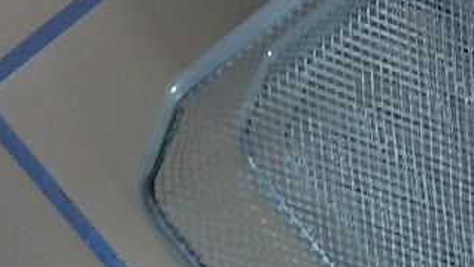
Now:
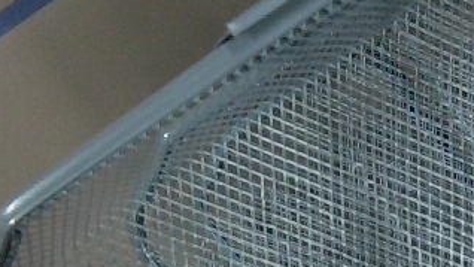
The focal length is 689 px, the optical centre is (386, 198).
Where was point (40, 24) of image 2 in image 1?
out of view
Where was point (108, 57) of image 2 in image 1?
[193, 14]
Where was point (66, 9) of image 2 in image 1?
out of view
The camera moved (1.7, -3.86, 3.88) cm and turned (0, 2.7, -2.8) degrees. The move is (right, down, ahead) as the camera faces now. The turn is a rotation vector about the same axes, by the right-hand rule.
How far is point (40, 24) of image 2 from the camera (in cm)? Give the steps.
In image 1: out of view, so can't triangulate
Estimated depth ≈ 33.0 cm
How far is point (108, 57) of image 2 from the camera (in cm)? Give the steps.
In image 1: (193, 14)
Lens distortion: small
Without the rotation = (193, 14) rotated by (0, -2.7, 2.8) degrees = (167, 1)
Disparity in x = 167 − 108 = 59 px
Pixels from centre = 167 − 386 = -219 px
Depth = (focal length × move right − pixels from centre × move ahead) / disparity = (689 × 1.7 − (-219) × 3.88) / 59 = (1171.3 − (-849.72)) / 59 = 2021.02 / 59 = 34.3 cm
